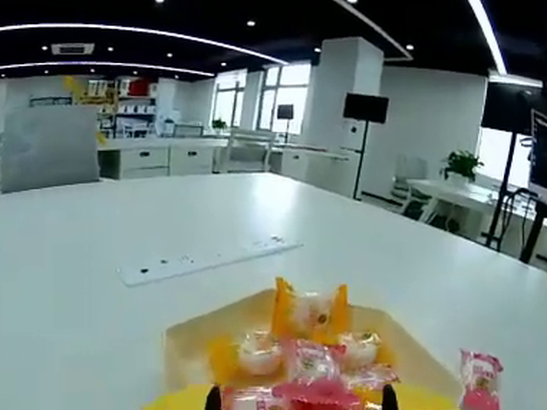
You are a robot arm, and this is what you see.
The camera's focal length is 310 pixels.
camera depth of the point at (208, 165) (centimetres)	248.5
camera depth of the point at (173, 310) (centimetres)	27.6
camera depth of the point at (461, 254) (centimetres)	54.5
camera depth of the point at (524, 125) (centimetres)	126.2
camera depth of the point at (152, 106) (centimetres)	600.1
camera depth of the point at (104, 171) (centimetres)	214.2
